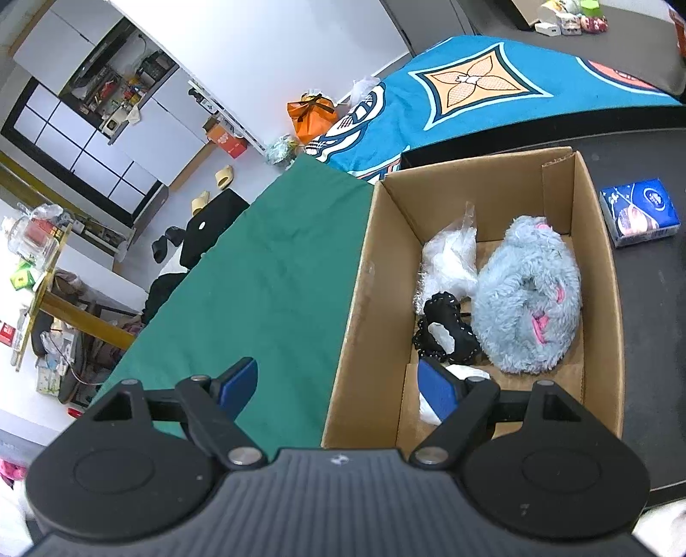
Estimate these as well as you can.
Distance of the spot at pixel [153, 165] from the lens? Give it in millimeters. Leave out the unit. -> 2045
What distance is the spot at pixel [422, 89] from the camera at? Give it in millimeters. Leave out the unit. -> 410
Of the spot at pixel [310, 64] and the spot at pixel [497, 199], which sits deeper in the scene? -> spot at pixel [310, 64]
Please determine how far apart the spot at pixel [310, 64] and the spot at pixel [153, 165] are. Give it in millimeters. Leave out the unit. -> 1605
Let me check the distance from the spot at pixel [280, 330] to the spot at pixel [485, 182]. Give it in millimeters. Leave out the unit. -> 262
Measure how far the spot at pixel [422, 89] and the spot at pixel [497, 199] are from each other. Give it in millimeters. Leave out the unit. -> 317
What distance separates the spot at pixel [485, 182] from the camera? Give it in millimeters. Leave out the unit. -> 194
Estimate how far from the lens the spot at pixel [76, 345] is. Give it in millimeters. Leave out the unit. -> 969
